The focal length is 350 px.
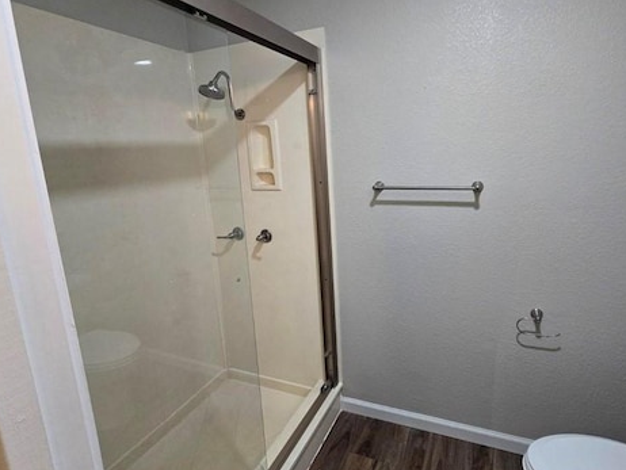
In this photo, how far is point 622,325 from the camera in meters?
1.30

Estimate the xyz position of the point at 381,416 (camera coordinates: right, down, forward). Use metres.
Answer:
(0.38, 0.96, 1.91)

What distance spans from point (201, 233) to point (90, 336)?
0.67 metres

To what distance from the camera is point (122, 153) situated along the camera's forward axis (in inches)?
63.0

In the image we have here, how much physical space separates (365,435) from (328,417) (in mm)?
202

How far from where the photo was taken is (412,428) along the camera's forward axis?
183 centimetres

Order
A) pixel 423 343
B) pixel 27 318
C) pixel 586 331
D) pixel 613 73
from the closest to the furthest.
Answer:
pixel 27 318 → pixel 613 73 → pixel 586 331 → pixel 423 343

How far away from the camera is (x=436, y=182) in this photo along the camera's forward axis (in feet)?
4.87

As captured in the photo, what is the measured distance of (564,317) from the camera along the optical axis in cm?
139

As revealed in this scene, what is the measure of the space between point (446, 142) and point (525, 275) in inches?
25.6

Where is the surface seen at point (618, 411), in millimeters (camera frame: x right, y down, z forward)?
(1262, 719, 1391)

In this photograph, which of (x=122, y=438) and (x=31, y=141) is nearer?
(x=31, y=141)

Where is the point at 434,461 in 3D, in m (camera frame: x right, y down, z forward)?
(0.57, 1.03, 1.64)

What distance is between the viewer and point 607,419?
1421mm

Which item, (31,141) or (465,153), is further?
(465,153)

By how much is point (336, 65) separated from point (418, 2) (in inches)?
16.5

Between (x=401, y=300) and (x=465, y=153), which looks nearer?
(x=465, y=153)

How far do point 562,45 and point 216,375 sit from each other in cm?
218

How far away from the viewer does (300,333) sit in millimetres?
2041

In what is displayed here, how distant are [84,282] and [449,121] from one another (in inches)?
62.9

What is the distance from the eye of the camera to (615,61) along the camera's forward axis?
1110 mm

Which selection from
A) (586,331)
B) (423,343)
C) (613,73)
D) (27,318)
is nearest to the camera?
(27,318)

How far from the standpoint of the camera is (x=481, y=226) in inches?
57.3
